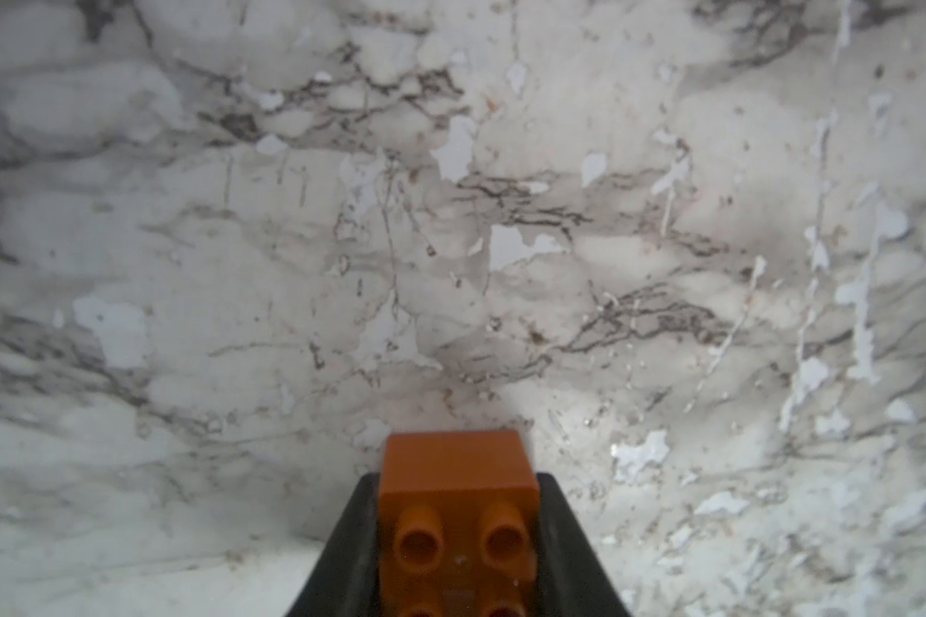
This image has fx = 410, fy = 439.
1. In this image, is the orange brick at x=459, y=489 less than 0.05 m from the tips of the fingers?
Yes
